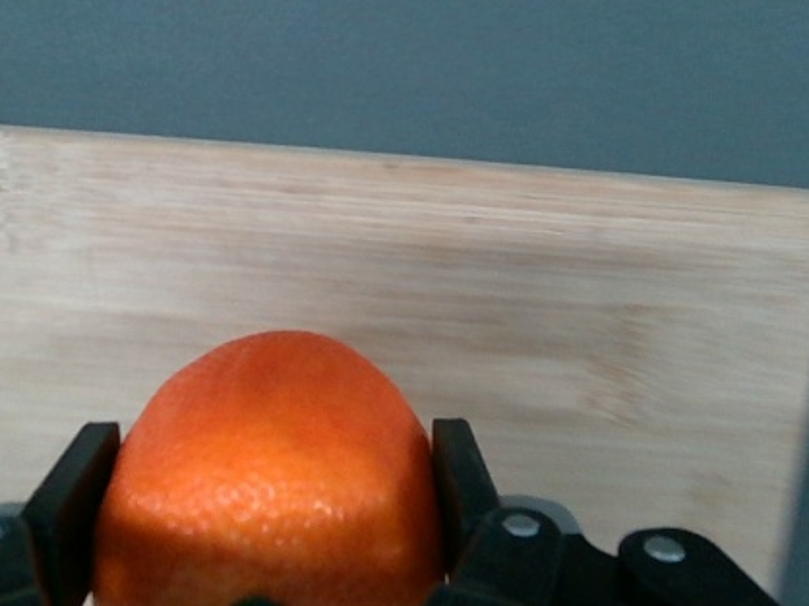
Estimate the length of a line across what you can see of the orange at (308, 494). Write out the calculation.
Actual size ≈ 6.0 cm
Edges: (107, 494), (434, 494)
Apparent size = 434 − 107 = 327 px
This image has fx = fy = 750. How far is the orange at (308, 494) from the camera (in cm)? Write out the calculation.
Distance from the camera = focal length × actual size ÷ apparent size = 750 × 6.0 ÷ 327 = 13.8 cm
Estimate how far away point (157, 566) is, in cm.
12.6
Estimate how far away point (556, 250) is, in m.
0.21
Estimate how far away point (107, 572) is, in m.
0.13
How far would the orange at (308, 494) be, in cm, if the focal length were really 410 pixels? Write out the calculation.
Distance from the camera = focal length × actual size ÷ apparent size = 410 × 6.0 ÷ 327 = 7.5 cm
